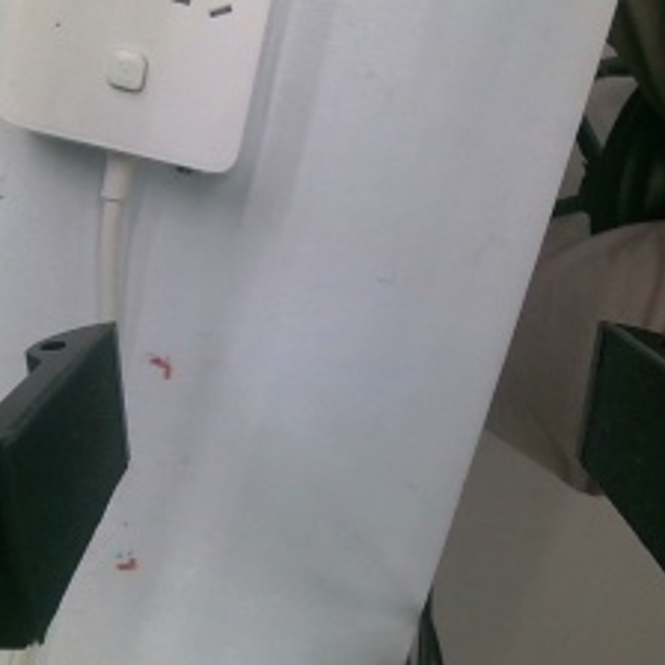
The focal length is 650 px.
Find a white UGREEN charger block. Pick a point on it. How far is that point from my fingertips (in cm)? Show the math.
Where the fingertips would meet: at (352, 398), depth ≈ 11.4 cm
White UGREEN charger block: at (129, 72), depth ≈ 21.9 cm
Ahead = object depth - fingertip depth = 21.9 - 11.4 = 10.5 cm
Right of the fingertips ≈ -6.7 cm
Down from the fingertips ≈ -10.4 cm
Total distance = sqrt(ahead^2 + right^2 + down^2) = sqrt(10.5^2 + (-6.7)^2 + (-10.4)^2) = 16.2 cm
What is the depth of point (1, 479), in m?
0.07
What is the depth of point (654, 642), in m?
1.18
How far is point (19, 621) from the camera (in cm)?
7.7
